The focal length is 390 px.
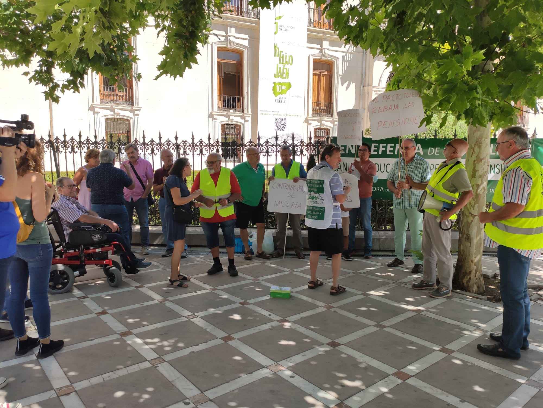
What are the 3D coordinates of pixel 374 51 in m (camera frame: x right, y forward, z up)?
(1.17, 4.49, 1.73)

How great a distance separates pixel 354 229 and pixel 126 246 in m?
3.98

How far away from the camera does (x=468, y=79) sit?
412 cm

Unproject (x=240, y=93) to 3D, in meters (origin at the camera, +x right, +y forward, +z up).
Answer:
(-1.98, 25.28, 7.05)

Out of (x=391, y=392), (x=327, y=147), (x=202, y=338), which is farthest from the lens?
(x=327, y=147)

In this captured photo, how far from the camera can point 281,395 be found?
3.04m

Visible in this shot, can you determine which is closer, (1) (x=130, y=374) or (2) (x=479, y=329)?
(1) (x=130, y=374)

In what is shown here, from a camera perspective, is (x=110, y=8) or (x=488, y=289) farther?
(x=488, y=289)

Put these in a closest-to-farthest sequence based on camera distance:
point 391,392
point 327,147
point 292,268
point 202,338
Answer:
point 391,392 → point 202,338 → point 327,147 → point 292,268

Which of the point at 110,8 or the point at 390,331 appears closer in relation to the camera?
the point at 110,8

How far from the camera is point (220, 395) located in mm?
3035

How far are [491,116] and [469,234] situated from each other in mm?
1798

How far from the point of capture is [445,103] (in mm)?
3840

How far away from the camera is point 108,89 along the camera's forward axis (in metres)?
21.4

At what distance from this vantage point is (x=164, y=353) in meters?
3.69

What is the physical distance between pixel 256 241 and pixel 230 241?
4.17 feet

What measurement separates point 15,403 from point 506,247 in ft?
13.9

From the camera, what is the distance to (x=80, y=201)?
663 cm

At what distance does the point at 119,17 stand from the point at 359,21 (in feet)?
8.94

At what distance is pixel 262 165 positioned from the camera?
764cm

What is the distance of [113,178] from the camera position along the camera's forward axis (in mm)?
6031

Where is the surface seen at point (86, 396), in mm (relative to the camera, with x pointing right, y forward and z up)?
(-1412, 3004, -1466)

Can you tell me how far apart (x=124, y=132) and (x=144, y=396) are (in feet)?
68.6
